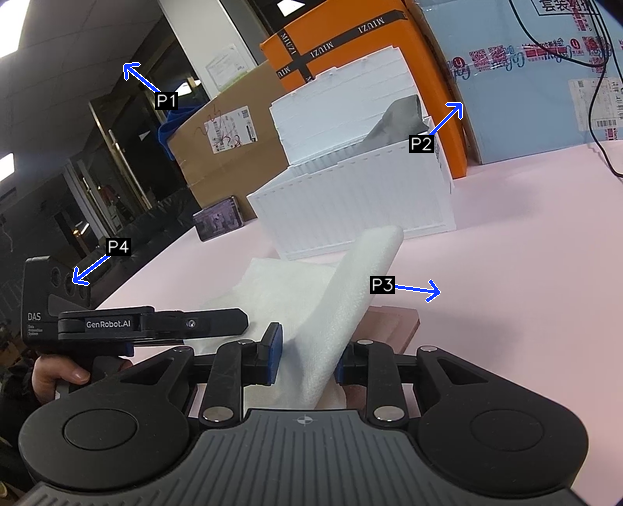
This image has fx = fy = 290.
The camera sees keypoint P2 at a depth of 0.31 m.
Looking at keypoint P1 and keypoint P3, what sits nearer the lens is keypoint P3.
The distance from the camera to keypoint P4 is 0.19 m.
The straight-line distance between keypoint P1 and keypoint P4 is 3.58 m.
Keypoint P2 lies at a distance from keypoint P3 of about 0.29 m.
